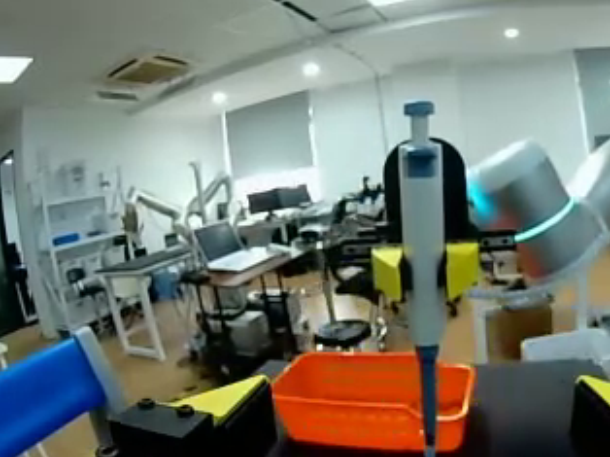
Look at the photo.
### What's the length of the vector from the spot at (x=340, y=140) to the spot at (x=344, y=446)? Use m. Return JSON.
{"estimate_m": 5.26}

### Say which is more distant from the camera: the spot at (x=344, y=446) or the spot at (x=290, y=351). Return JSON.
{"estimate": "spot at (x=290, y=351)"}

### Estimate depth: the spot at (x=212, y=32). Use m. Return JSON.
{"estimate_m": 3.38}

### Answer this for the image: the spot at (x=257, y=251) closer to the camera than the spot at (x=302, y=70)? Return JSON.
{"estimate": true}

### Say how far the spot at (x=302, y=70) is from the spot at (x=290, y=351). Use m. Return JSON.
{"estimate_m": 3.35}

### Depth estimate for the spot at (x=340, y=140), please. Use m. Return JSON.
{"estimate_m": 5.56}

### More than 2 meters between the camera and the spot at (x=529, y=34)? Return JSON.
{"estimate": true}

